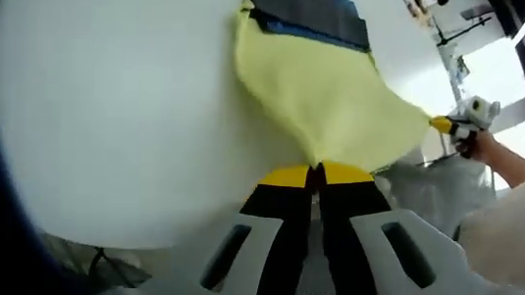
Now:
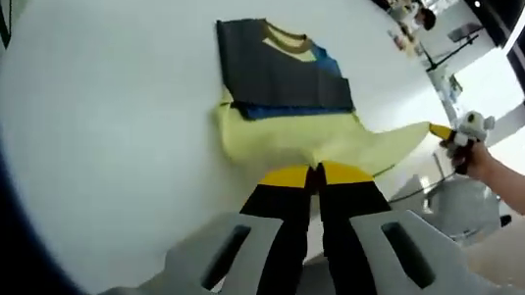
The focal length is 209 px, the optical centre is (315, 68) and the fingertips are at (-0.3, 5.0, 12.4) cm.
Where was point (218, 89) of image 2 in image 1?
out of view
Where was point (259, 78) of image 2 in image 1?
out of view
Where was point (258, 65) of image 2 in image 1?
out of view
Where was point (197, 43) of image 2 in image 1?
out of view
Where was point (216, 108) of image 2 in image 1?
[235, 14]
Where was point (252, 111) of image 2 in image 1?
[271, 23]
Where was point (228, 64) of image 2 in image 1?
out of view
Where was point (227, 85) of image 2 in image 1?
out of view
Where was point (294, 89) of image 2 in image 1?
[314, 15]
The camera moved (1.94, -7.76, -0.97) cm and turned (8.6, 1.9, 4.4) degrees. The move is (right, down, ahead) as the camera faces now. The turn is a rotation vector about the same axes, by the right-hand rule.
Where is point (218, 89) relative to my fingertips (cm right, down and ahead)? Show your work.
Same point in image 1: out of view, so can't triangulate
Estimated depth ≈ 27.7 cm
Right of the camera ≈ -14.1 cm
Down from the camera ≈ 3.0 cm
From the fingertips = (right, down, depth) − fingertips = (-14.1, 3.0, 27.7) − (-0.3, 5.0, 12.4) = (-13.8, -2.0, 15.3) cm
Would closing now pinch that exact spot? no
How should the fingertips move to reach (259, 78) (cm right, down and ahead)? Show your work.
Same point in image 1: out of view, so can't triangulate
Estimated depth ≈ 33.9 cm
Right of the camera ≈ -9.4 cm
Down from the camera ≈ 1.7 cm
From the fingertips = (right, down, depth) − fingertips = (-9.4, 1.7, 33.9) − (-0.3, 5.0, 12.4) = (-9.1, -3.3, 21.5) cm
Would closing now pinch that exact spot? no
